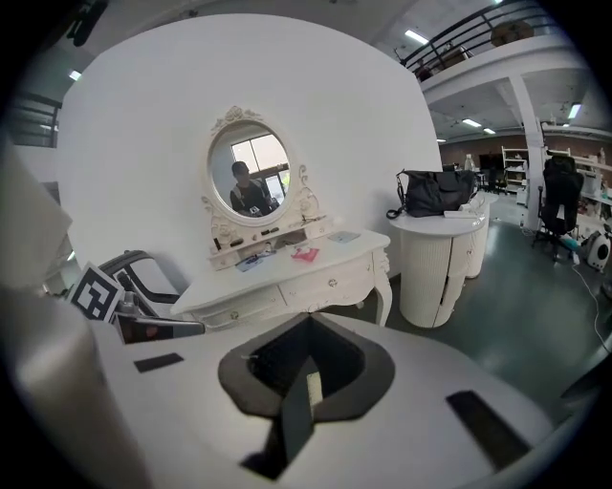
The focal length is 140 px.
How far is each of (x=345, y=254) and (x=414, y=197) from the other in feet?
1.733

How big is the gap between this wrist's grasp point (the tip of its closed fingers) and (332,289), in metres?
0.483

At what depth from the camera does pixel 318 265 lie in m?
0.507

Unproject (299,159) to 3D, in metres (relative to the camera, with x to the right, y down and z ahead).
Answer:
(-0.052, -0.475, 0.755)

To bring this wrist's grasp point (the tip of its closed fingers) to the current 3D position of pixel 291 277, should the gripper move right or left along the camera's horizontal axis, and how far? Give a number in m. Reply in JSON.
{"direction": "left", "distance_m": 0.055}

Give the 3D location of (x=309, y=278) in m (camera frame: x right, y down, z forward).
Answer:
(0.002, 0.134, 0.527)

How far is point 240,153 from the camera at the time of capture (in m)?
0.695

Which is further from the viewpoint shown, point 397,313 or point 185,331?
point 397,313

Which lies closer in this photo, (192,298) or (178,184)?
(192,298)

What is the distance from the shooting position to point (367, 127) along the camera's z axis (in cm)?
79.1

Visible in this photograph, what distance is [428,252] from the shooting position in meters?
0.587

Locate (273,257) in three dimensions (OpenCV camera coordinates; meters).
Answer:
(-0.173, 0.072, 0.682)

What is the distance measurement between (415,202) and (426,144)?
871 millimetres

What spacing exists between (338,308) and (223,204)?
1.205 metres

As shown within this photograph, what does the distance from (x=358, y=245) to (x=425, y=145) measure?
1270 millimetres

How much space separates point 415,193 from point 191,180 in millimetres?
1217

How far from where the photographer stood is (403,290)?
89.5cm

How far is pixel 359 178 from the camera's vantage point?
2.866 ft

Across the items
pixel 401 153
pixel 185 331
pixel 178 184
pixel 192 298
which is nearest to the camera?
pixel 185 331

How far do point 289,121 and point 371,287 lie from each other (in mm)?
976

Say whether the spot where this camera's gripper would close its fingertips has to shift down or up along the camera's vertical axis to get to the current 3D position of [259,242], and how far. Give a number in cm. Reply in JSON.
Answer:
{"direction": "up", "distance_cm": 5.5}

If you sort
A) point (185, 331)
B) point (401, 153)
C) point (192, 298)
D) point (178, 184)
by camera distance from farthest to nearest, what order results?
point (401, 153) → point (178, 184) → point (192, 298) → point (185, 331)

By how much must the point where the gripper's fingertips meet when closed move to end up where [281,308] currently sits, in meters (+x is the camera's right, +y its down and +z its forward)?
(-0.104, 0.214, 0.447)

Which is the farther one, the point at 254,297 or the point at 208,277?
the point at 208,277

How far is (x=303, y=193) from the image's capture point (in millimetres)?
812

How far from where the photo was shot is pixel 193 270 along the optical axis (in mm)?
757

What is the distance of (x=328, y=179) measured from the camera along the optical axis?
826mm
